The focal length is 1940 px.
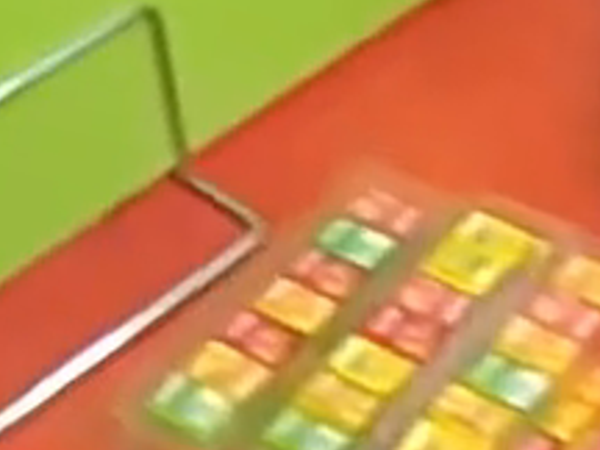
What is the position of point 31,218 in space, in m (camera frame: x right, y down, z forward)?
(-0.094, -0.003, 0.704)

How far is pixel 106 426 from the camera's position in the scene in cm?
65.7

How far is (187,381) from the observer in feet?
2.06

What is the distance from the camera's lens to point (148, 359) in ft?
2.21

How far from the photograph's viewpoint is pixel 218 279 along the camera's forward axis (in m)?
0.70

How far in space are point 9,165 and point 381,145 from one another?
0.15 metres

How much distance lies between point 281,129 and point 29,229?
4.22 inches

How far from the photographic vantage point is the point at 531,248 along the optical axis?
0.66 meters

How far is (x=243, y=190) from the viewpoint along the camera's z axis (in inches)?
29.12

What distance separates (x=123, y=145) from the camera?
0.72m

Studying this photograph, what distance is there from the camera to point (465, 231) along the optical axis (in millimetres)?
663

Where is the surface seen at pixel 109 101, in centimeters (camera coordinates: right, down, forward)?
(-6.7, -4.4, 70.7)

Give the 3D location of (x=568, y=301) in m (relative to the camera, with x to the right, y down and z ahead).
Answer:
(0.088, 0.025, 0.634)

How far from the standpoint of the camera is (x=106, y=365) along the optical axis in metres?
0.68
